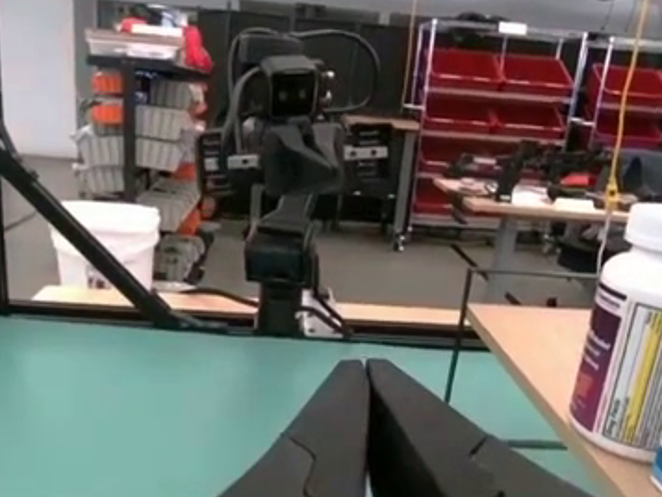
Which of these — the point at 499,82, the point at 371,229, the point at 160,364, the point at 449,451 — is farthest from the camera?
the point at 371,229

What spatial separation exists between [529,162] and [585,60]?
7.715 ft

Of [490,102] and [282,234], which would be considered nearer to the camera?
[282,234]

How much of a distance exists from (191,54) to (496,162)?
5.414ft

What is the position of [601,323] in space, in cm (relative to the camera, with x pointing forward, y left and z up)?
(31.8, -14.1, -3.9)

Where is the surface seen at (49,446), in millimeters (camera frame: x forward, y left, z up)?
(506, 248, -173)

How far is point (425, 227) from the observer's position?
15.819 feet

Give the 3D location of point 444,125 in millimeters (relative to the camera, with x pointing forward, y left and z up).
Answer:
(4464, -813, 888)

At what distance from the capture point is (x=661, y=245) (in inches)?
11.77

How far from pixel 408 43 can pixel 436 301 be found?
6.772ft

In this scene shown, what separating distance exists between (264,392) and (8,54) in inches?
198.55

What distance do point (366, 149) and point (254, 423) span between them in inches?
11.17

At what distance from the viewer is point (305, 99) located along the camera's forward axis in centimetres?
54.8

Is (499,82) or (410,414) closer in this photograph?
(410,414)

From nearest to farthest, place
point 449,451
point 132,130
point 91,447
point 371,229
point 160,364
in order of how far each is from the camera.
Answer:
point 449,451, point 91,447, point 160,364, point 132,130, point 371,229

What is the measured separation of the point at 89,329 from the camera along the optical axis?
2.416ft

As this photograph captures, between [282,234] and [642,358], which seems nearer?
[642,358]

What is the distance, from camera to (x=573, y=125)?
14.609ft

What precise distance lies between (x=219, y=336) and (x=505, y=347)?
40.7 centimetres

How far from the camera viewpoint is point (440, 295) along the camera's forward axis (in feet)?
11.733

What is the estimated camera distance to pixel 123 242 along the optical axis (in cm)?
241.2

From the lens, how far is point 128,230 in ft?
7.891

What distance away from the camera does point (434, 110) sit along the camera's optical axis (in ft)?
14.685
